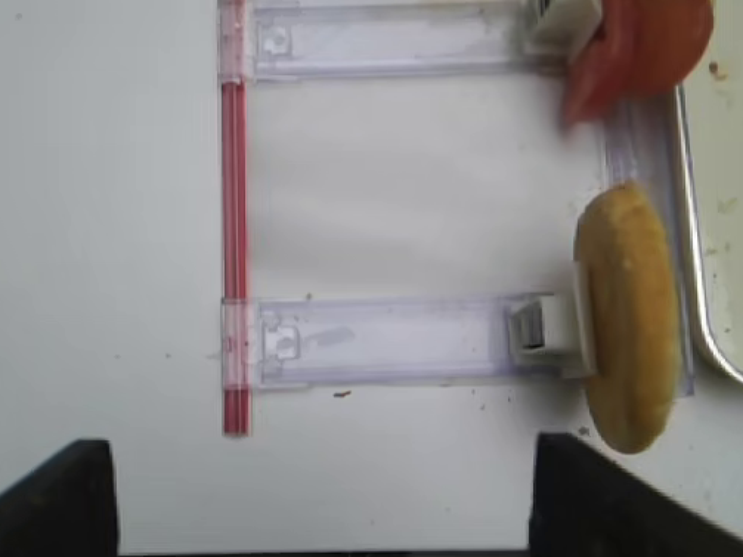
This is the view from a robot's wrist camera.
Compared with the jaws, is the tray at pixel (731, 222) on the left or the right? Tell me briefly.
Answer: The answer is right.
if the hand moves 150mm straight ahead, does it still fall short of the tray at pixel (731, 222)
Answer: yes
